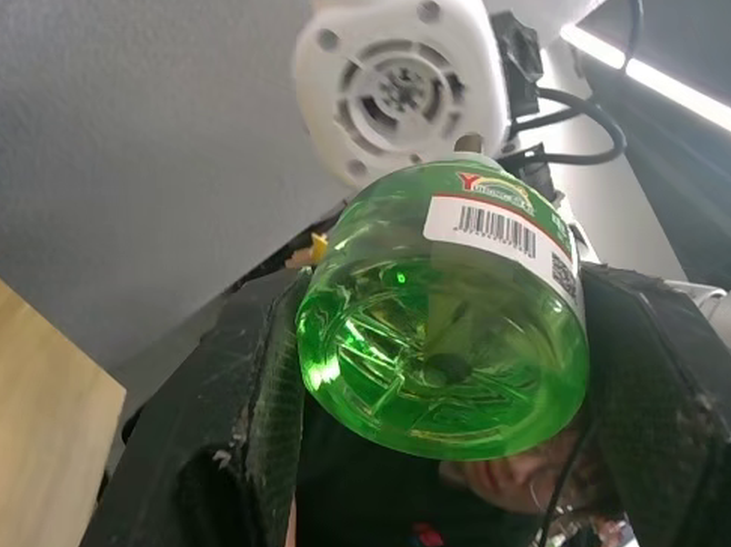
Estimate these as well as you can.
- Estimate how far from the lens the green bottle is. In centimetres, please. Roughly is fine. Tell me briefly.
- It's about 9 cm away.
- How much jaw opening does the green bottle require, in centimetres? Roughly is fine. Tell me briefly.
- Around 4 cm across.
